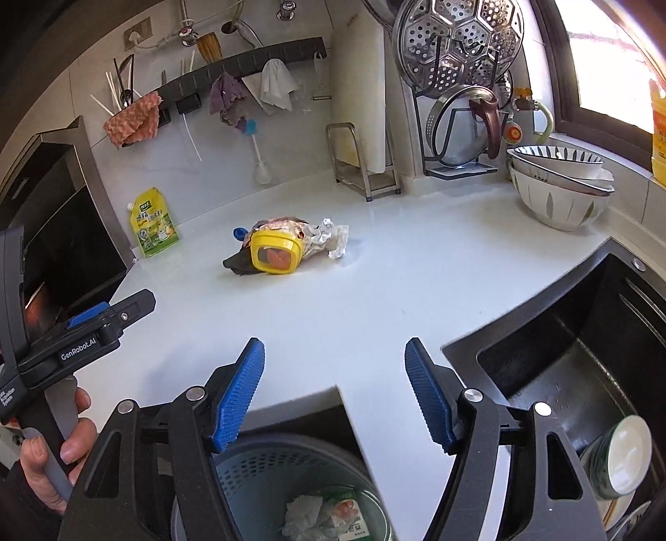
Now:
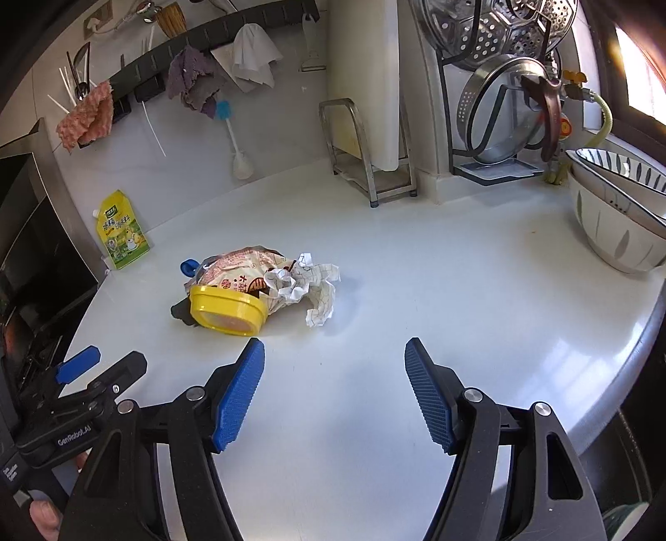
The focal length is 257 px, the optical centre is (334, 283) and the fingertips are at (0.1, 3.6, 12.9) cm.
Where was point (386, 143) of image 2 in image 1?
[377, 153]
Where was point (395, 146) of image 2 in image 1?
[383, 155]
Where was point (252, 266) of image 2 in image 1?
[288, 229]
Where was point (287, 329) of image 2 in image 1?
[314, 267]
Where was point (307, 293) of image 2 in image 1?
[328, 242]
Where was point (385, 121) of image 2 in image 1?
[376, 136]
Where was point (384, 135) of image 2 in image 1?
[376, 147]
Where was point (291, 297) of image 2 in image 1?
[319, 241]
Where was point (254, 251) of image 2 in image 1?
[289, 220]
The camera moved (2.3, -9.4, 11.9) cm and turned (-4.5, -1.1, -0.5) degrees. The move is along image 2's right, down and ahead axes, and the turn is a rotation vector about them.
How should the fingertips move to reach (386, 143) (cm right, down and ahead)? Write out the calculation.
Match in image 1: (377, 153)
Lens distortion: too large to triangulate
Depth by eye: about 27.5 cm
Right of the camera: about 6.4 cm
Down from the camera: about -17.2 cm
From the fingertips = (right, down, depth) - fingertips = (6.4, -17.2, 27.5) - (0.1, 3.6, 12.9) = (6.3, -20.8, 14.6) cm
Would closing now pinch that exact spot? no
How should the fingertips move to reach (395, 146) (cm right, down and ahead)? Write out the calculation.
Match in image 1: (383, 155)
Lens distortion: too large to triangulate
Depth by eye: about 27.4 cm
Right of the camera: about 7.4 cm
Down from the camera: about -16.7 cm
From the fingertips = (right, down, depth) - fingertips = (7.4, -16.7, 27.4) - (0.1, 3.6, 12.9) = (7.3, -20.3, 14.5) cm
Would closing now pinch that exact spot? no
